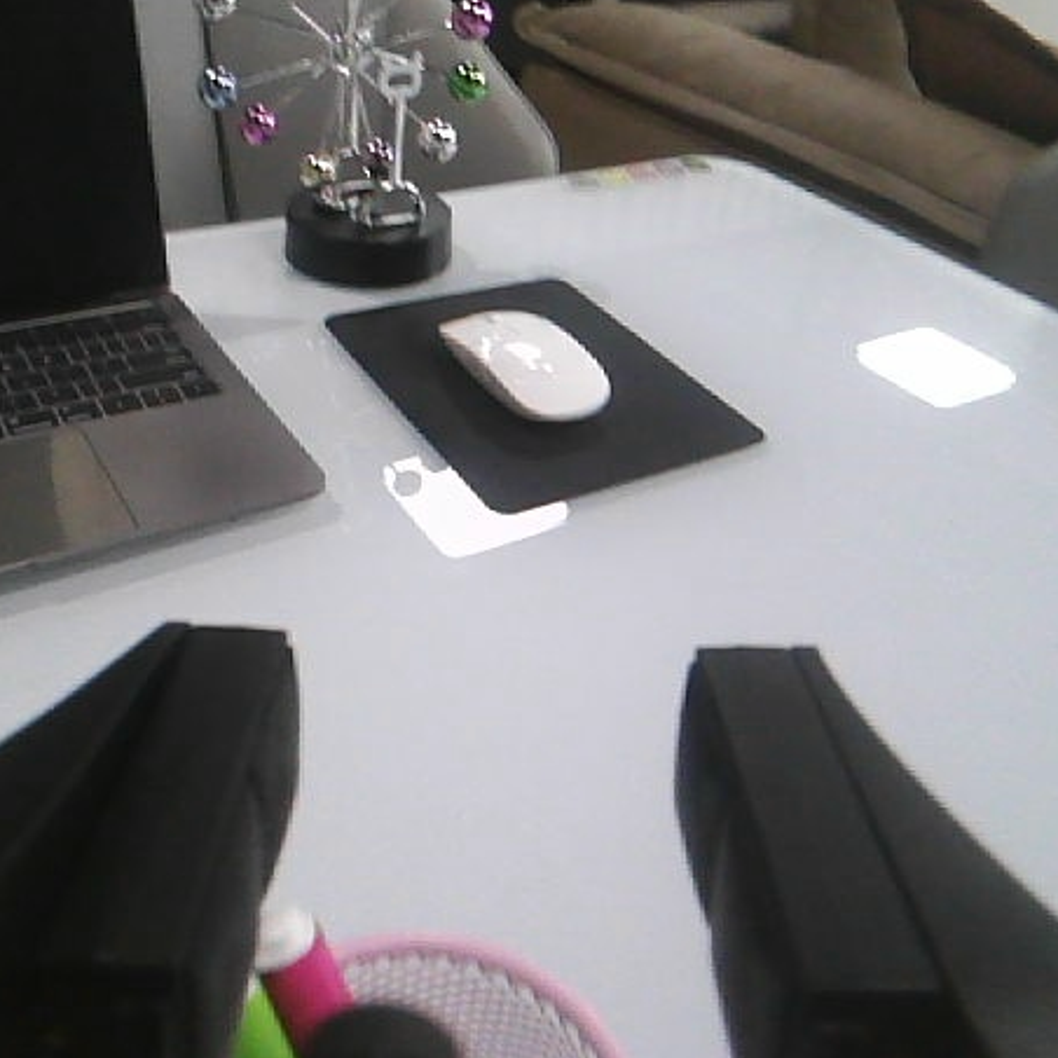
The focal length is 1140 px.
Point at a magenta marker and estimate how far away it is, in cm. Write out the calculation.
Pixel: (303, 979)
Edges: (265, 989), (333, 957)
Size in pixels = √((333 - 265)² + (989 - 957)²) = 75 px
Physical size ≈ 1.4 cm
Depth = focal length · physical size / size in pixels = 1140 · 1.4 / 75 = 21.3 cm
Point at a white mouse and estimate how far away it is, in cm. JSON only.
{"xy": [520, 354], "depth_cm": 59.4}
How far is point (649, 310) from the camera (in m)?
0.710
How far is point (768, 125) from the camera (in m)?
1.357
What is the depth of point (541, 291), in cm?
71.6
